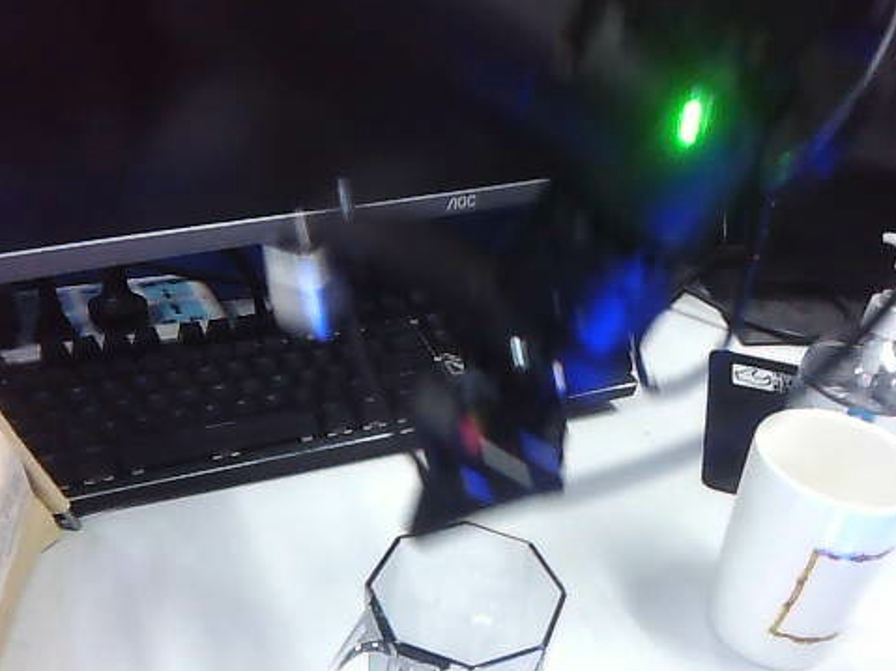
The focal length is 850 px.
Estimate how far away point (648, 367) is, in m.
0.712
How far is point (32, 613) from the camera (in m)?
0.433
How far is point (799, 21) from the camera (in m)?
0.228
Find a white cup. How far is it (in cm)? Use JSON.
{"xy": [812, 539], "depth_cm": 40.1}
